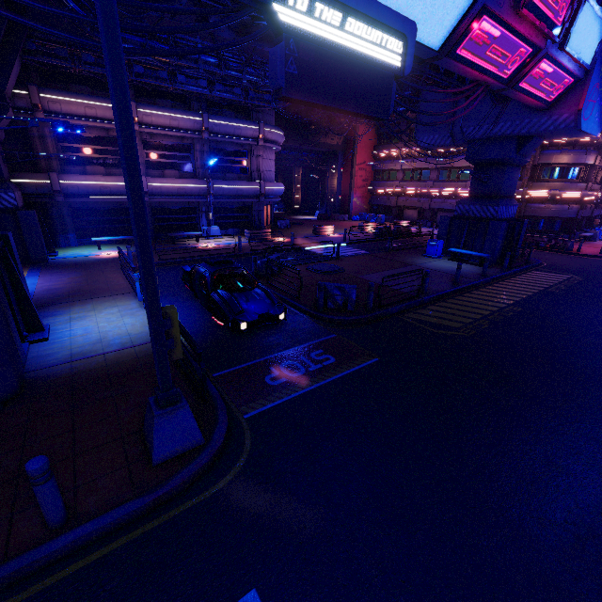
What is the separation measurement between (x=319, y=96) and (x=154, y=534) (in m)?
6.98

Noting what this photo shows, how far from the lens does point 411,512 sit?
4480mm

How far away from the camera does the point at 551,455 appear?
5520 millimetres

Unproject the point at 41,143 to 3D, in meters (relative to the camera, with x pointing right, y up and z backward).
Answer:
(-16.18, 9.84, -18.80)

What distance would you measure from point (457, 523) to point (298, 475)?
241cm

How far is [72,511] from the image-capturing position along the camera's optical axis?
4.17 m

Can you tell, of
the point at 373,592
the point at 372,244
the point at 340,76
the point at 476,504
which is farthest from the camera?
the point at 372,244

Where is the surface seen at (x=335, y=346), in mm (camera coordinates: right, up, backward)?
(1040, -1382, -9117)

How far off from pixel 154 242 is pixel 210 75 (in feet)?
40.0

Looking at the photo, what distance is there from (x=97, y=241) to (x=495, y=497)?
77.0 feet

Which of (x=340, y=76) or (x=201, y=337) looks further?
(x=201, y=337)

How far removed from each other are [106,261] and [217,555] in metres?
17.6

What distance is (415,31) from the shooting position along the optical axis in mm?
5707

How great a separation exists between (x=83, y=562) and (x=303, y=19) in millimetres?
7993

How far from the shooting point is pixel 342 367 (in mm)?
8070

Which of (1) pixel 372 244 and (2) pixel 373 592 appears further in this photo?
(1) pixel 372 244

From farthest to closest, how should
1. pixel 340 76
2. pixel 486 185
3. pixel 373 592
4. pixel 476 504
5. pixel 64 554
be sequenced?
1. pixel 486 185
2. pixel 340 76
3. pixel 476 504
4. pixel 64 554
5. pixel 373 592

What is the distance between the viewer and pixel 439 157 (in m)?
13.1

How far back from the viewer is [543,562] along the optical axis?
154 inches

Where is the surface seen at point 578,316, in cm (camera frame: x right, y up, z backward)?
(1101, -61, -1192)

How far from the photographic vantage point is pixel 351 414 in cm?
639

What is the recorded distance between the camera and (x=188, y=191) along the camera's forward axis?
2377 centimetres

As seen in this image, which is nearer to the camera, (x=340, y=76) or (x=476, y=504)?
(x=476, y=504)
